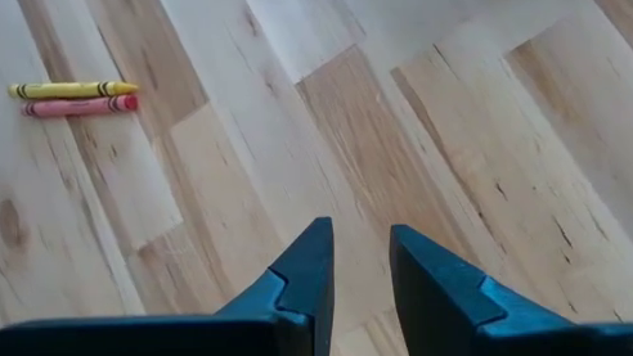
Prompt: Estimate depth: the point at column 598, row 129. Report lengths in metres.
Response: 0.171 m

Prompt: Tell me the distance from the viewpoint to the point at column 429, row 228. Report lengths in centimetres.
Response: 19.0 cm

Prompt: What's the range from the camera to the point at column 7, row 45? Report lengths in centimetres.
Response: 27.4 cm

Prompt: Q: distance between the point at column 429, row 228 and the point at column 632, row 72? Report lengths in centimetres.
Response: 10.8 cm

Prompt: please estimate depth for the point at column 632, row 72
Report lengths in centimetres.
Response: 16.8 cm

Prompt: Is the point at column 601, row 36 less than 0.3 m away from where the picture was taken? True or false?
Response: True

